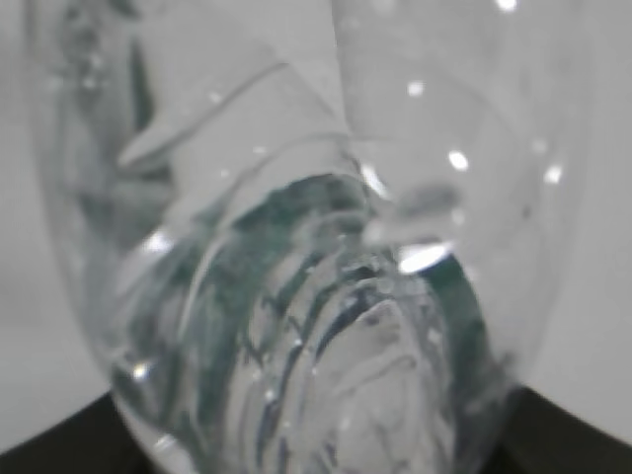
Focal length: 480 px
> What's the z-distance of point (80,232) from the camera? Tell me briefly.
Seen from the camera, point (80,232) lies at a depth of 24.3 centimeters.
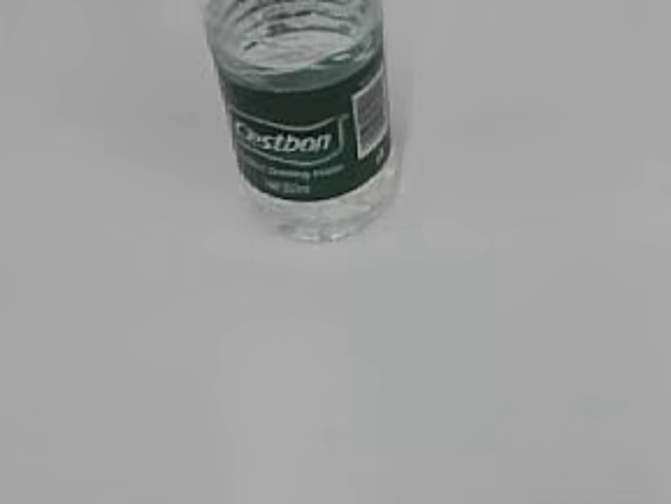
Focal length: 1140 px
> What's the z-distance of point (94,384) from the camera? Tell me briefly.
Seen from the camera, point (94,384) lies at a depth of 41.3 centimeters.
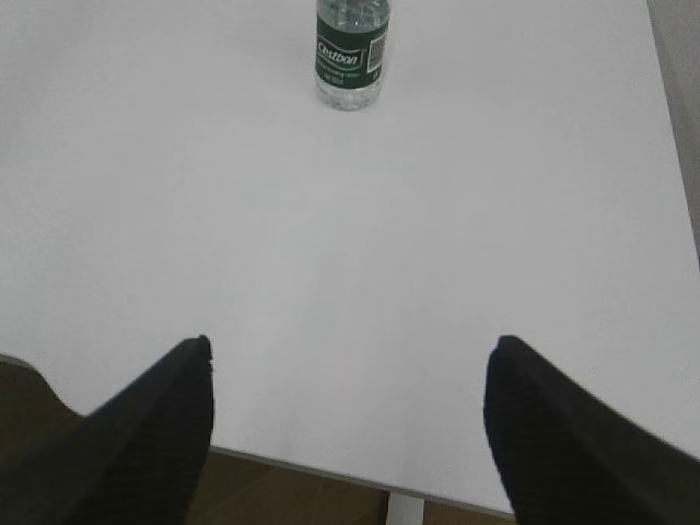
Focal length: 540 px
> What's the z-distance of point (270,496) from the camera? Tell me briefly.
Seen from the camera, point (270,496) lies at a depth of 97.6 centimeters.
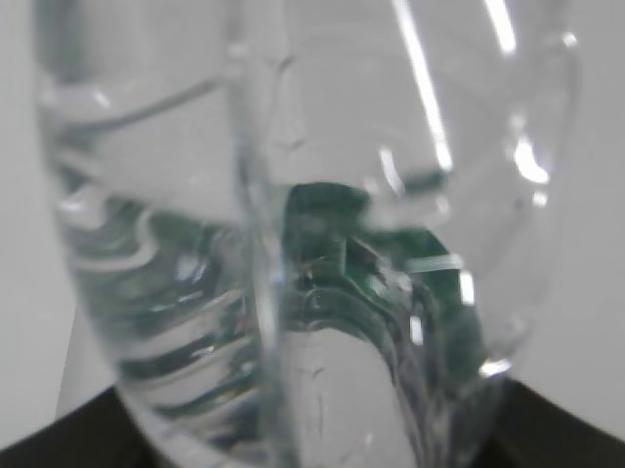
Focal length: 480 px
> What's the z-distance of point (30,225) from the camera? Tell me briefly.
Seen from the camera, point (30,225) lies at a depth of 43.2 centimeters.
